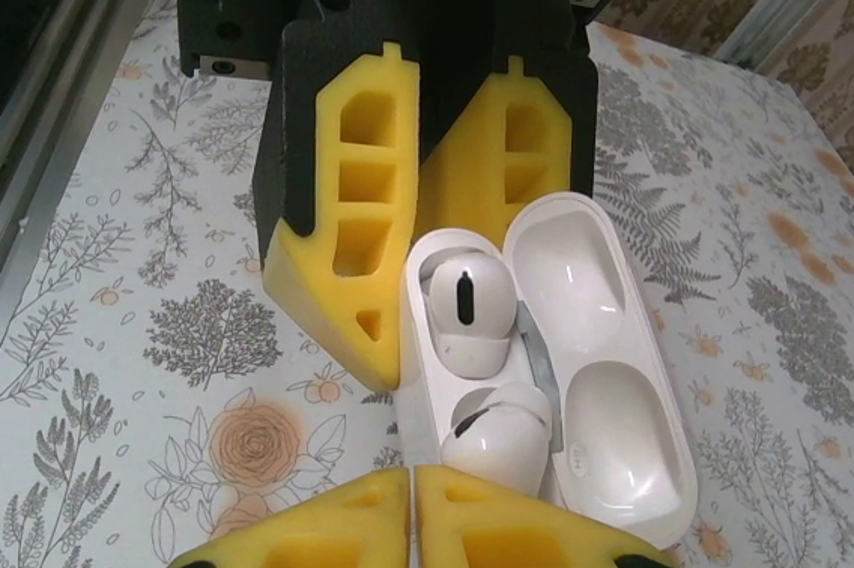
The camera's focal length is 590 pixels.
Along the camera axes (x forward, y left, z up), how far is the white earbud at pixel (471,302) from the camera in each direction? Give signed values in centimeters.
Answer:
9.8, -1.1, -0.5
